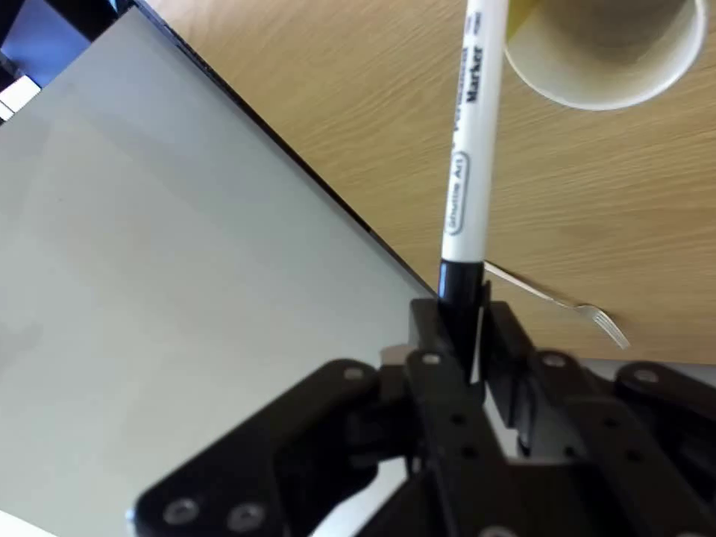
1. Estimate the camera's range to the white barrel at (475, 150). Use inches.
5.9 inches
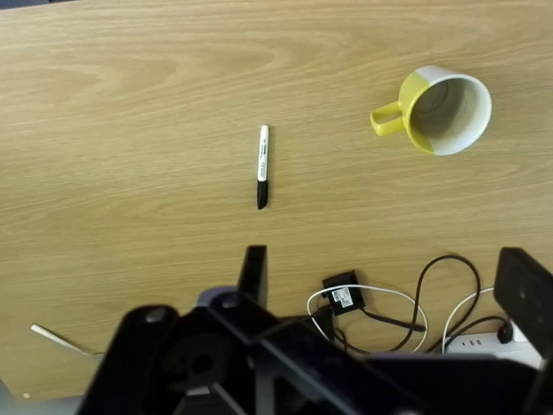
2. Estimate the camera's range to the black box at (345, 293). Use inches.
29.6 inches
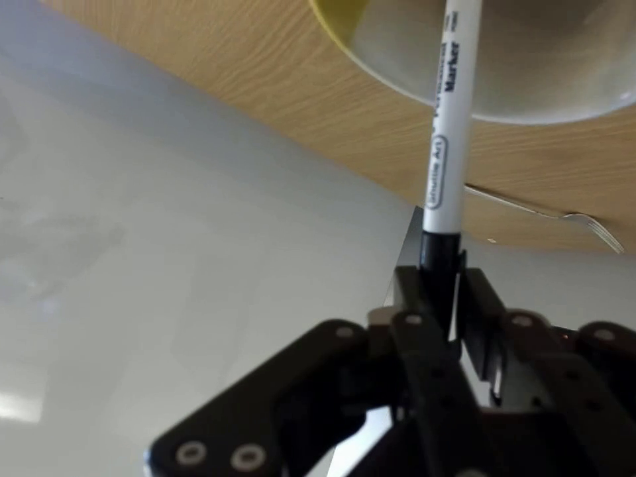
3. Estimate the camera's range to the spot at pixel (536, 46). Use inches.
6.5 inches
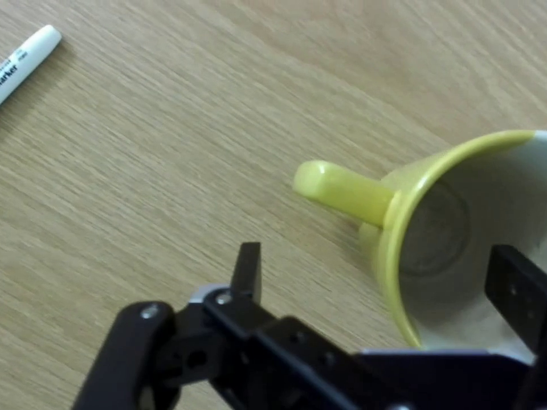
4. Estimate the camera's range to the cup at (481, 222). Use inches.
9.3 inches
